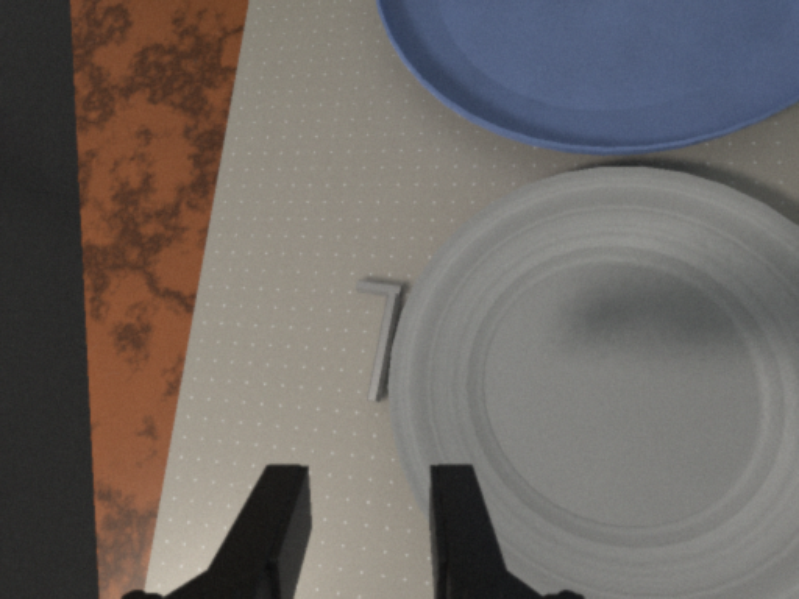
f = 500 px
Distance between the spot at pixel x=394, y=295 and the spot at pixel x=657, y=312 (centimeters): 12.9
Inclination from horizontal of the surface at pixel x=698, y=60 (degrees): 0
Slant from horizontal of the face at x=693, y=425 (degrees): 0
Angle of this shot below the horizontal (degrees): 73
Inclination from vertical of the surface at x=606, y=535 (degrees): 69
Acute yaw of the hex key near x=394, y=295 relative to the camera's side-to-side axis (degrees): 79
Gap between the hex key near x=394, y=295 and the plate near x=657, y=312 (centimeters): 1.3
